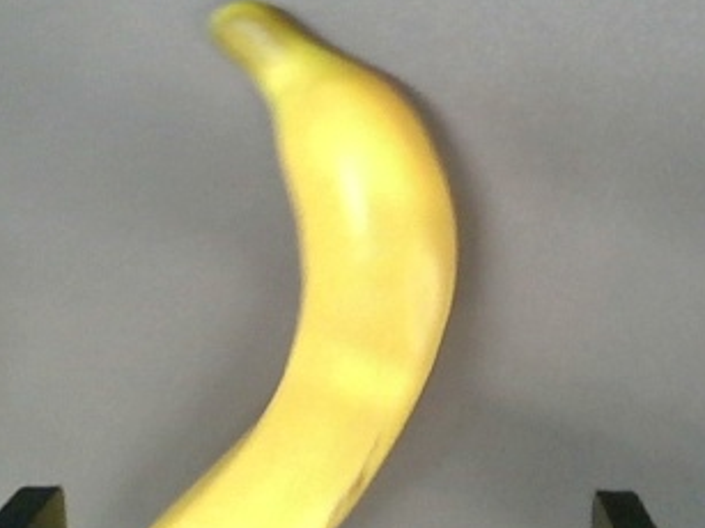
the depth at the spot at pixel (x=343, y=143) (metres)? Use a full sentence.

The spot at pixel (x=343, y=143) is at a depth of 0.211 m.

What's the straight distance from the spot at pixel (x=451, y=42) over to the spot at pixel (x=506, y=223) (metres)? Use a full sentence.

A string stretched from the spot at pixel (x=451, y=42) to the spot at pixel (x=506, y=223) would measure 0.051 m.

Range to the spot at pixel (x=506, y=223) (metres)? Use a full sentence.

Measured from the camera, the spot at pixel (x=506, y=223) is 0.240 m away.

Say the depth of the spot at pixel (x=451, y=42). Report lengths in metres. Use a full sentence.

Along the camera's viewing axis, the spot at pixel (x=451, y=42) is 0.229 m out.

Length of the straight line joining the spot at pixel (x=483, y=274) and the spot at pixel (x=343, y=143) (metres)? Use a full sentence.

Between the spot at pixel (x=483, y=274) and the spot at pixel (x=343, y=143), the distance is 0.060 m.

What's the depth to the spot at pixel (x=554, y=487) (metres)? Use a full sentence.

Looking through the camera, the spot at pixel (x=554, y=487) is about 0.259 m away.

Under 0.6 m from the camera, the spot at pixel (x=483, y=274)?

Yes.

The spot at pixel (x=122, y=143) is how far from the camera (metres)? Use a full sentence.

The distance between the lens and the spot at pixel (x=122, y=143) is 0.258 m.

